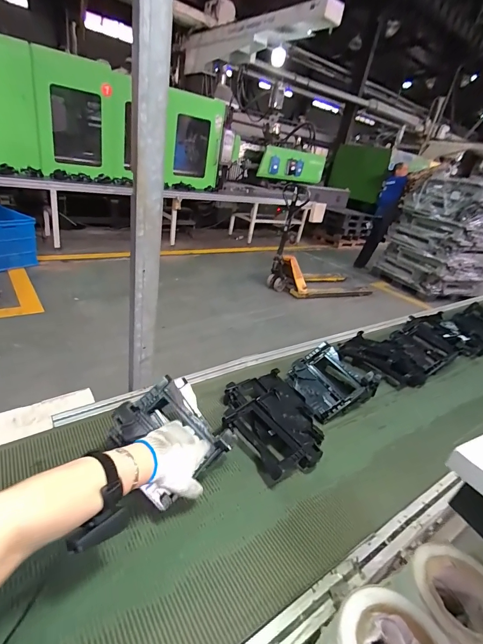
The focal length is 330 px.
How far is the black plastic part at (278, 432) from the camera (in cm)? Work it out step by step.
Edges: (233, 382), (308, 470)
Physical span ≈ 26.5 cm
Apparent span = √((308 - 233)² + (470 - 382)²) = 116 px
Depth = focal length · physical span / apparent span = 330 · 26.5 / 116 = 75.4 cm
